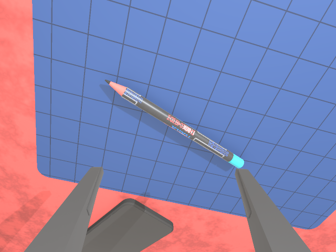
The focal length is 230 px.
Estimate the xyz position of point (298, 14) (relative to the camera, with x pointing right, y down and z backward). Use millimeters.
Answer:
(83, -71, -149)

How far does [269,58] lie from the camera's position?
16.4 cm

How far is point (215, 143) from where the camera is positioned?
0.199m

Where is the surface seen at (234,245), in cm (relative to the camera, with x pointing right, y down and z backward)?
(8.3, 14.9, -29.0)

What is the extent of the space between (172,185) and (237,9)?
0.163 meters

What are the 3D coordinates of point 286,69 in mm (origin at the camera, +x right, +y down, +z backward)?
(86, -40, -169)

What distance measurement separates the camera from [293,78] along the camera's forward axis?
0.172 m

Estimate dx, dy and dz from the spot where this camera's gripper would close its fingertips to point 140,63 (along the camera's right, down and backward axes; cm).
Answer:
(-2.0, -7.4, -1.8)

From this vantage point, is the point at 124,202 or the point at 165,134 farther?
the point at 124,202

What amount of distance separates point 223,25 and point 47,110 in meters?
0.150

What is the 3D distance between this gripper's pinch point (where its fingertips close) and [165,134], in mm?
55

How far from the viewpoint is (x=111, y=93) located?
0.589 ft

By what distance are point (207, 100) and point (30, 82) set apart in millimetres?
137

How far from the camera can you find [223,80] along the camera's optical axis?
17.4cm

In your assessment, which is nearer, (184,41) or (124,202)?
(184,41)

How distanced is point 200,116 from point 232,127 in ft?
0.096

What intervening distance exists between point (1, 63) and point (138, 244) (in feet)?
0.766

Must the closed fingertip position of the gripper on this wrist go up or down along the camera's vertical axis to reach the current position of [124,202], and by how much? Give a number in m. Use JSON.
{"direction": "down", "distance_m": 0.051}

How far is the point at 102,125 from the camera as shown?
196mm

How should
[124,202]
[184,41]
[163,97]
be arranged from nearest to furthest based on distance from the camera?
[184,41] < [163,97] < [124,202]

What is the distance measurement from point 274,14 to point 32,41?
0.532 feet

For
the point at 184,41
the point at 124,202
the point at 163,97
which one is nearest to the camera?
the point at 184,41

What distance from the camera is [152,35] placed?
15.7cm

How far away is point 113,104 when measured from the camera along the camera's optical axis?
185 millimetres

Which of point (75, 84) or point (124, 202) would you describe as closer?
point (75, 84)

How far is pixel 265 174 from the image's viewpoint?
0.224m
